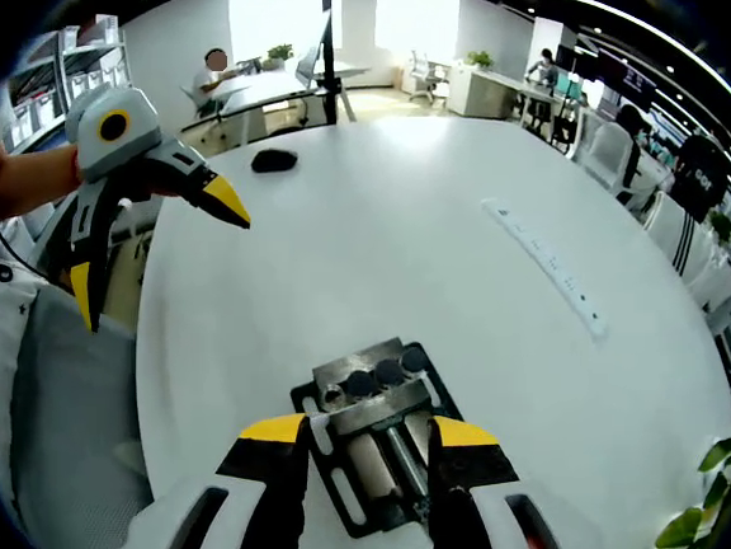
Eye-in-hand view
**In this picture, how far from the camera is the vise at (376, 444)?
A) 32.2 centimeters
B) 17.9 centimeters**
B)

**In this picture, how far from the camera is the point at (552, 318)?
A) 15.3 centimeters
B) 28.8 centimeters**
B)

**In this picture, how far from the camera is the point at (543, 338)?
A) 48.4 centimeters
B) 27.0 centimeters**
B)

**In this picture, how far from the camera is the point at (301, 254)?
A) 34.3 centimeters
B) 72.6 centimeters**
A)

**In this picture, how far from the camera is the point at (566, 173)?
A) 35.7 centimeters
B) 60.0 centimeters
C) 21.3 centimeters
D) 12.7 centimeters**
B)

